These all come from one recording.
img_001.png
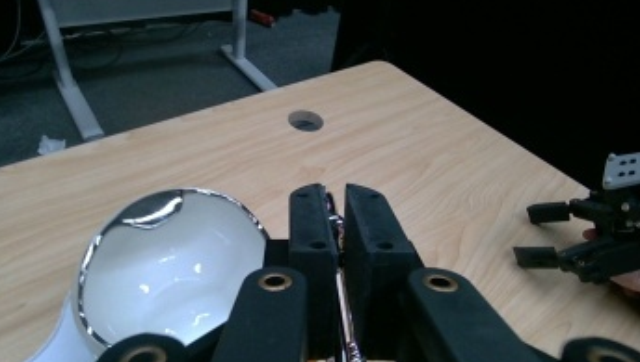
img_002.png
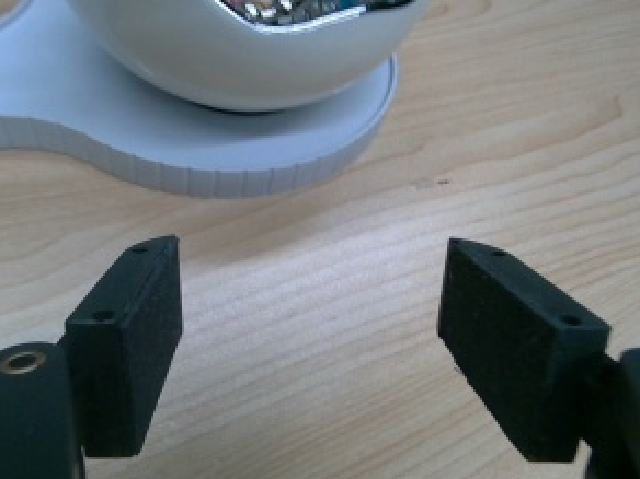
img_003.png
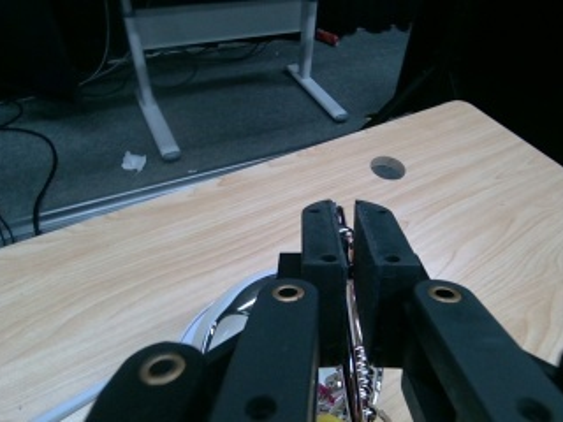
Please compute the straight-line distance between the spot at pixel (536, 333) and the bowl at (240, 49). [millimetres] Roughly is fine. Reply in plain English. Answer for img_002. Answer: 102 millimetres or so.
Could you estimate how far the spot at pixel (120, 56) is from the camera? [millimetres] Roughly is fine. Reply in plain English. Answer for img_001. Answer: 1764 millimetres or so.
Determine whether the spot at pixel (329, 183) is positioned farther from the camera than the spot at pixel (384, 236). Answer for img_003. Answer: Yes
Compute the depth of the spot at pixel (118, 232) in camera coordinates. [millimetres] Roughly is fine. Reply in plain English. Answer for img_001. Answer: 244 millimetres from the camera.
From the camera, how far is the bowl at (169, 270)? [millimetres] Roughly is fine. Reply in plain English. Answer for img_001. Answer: The camera is 318 millimetres from the bowl at (169, 270).
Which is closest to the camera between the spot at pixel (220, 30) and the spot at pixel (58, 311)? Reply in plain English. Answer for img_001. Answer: The closer one is the spot at pixel (58, 311).
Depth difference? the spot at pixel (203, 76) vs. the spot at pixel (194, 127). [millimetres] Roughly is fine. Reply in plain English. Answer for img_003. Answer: 268 millimetres, approximately.
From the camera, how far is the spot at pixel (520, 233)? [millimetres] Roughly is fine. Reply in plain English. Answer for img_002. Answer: The depth is 206 millimetres.
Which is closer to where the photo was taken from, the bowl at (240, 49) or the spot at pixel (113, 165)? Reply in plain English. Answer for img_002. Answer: the bowl at (240, 49)
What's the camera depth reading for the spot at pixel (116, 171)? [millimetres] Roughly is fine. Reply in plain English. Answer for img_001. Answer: Somewhere near 427 millimetres.
